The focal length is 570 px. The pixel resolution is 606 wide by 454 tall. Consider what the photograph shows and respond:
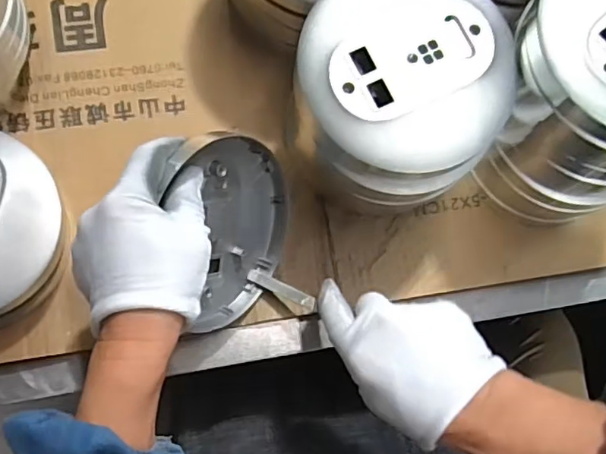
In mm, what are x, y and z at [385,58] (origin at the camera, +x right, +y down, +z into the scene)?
(48, -98, 352)

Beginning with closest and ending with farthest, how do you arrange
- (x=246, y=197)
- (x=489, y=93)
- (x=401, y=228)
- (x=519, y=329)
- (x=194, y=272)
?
(x=194, y=272), (x=489, y=93), (x=246, y=197), (x=401, y=228), (x=519, y=329)

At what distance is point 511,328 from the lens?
1.877 feet

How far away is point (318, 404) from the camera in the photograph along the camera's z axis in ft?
1.693

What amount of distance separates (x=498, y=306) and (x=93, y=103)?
0.356 meters

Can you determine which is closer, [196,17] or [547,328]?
[196,17]

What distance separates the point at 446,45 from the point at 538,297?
21.8 centimetres

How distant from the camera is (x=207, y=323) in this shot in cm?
39.7

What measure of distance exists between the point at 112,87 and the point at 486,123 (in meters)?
0.280

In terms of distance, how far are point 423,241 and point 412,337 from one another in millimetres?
129

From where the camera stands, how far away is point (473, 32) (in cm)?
36.1

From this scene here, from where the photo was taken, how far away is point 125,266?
30.0 centimetres

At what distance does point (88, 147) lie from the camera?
435mm

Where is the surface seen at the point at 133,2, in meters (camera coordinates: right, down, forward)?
(-0.135, -0.176, 0.467)

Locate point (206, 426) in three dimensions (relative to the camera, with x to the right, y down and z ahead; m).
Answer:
(-0.086, 0.178, 0.484)

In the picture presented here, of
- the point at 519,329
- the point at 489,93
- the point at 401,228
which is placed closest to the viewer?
the point at 489,93

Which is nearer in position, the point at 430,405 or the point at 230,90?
the point at 430,405

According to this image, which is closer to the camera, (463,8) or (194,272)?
(194,272)

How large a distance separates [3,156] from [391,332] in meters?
0.281

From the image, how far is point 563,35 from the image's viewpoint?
1.118 ft

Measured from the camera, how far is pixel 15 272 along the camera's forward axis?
1.205ft

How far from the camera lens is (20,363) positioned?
1.303 feet

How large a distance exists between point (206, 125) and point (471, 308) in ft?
0.840
